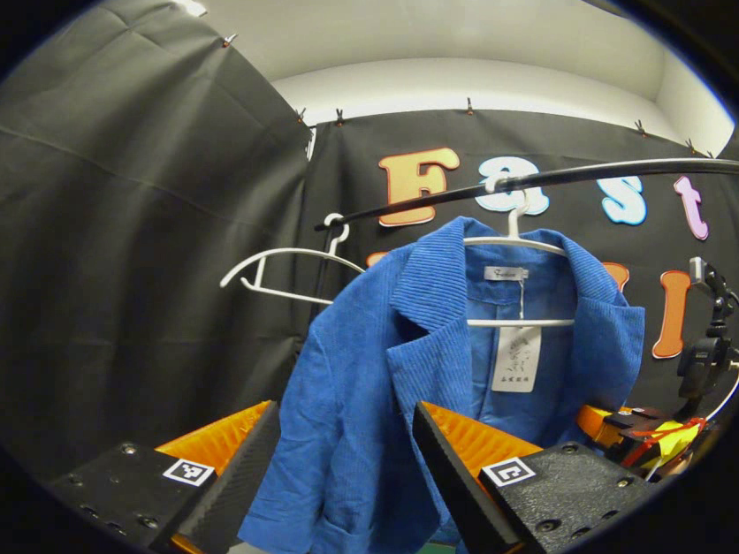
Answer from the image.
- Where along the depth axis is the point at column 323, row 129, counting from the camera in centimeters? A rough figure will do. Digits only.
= 110
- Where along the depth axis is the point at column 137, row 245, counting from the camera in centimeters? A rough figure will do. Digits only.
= 46
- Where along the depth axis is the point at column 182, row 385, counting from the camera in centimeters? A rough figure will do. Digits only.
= 55
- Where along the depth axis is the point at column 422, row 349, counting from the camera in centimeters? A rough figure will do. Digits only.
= 22
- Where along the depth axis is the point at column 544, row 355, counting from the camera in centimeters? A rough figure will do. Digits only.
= 24
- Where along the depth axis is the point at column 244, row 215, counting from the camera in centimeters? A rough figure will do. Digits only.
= 78
